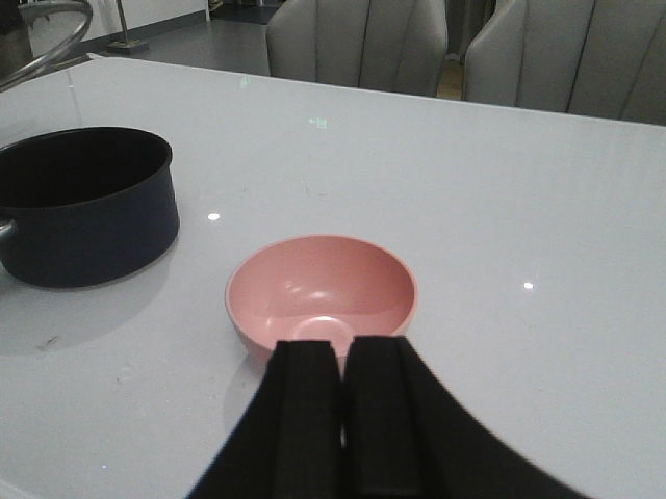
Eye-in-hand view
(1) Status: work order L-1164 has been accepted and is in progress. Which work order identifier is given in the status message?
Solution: L-1164
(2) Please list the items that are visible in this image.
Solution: Pink bowl, dark pot, white table, grey chairs, black gripper
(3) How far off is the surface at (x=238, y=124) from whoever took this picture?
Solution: about 78.7 centimeters
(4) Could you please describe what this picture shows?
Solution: The picture shows a white table holding an empty pink bowl and a dark pot, with black gripper fingers in the foreground and grey upholstered chairs in the background.
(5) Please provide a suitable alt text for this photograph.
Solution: A pink bowl and a dark pot on a white table with grey chairs behind it.
